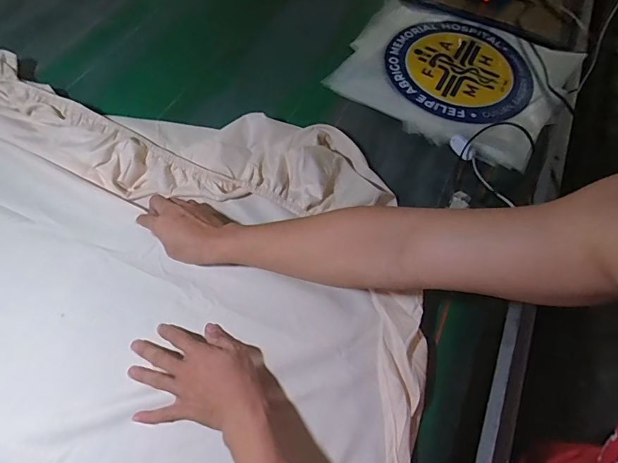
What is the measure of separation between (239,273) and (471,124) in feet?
1.627

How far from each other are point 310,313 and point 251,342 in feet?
0.289

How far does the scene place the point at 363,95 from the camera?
786 mm

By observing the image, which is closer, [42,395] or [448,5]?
[42,395]

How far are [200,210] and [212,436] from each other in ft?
0.909

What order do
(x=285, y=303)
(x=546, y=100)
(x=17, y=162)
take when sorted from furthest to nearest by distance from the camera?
1. (x=546, y=100)
2. (x=17, y=162)
3. (x=285, y=303)

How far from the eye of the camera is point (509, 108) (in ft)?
2.598

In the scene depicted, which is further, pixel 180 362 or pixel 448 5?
pixel 448 5

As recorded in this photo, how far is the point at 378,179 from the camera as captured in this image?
68.1 cm

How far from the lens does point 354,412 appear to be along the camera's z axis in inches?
20.10

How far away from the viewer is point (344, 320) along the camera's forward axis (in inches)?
22.71

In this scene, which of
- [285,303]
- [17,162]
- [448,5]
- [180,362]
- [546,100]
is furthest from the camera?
[448,5]

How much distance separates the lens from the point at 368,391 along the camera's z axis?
0.522m

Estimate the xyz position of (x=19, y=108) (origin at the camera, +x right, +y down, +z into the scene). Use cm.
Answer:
(-47.0, -20.1, 68.2)

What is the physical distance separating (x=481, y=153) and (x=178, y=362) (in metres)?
0.594

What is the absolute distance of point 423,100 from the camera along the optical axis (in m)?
0.780

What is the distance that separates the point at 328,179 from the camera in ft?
2.114

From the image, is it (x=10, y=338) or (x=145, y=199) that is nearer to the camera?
(x=10, y=338)

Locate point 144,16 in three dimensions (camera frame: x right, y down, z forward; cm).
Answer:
(-32.8, -42.9, 82.7)

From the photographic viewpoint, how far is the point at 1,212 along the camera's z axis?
0.627 meters

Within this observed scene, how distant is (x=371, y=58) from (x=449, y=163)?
28.5 centimetres

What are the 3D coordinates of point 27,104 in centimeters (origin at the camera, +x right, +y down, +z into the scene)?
(-45.1, -20.4, 67.2)

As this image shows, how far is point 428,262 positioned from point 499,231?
0.066 metres
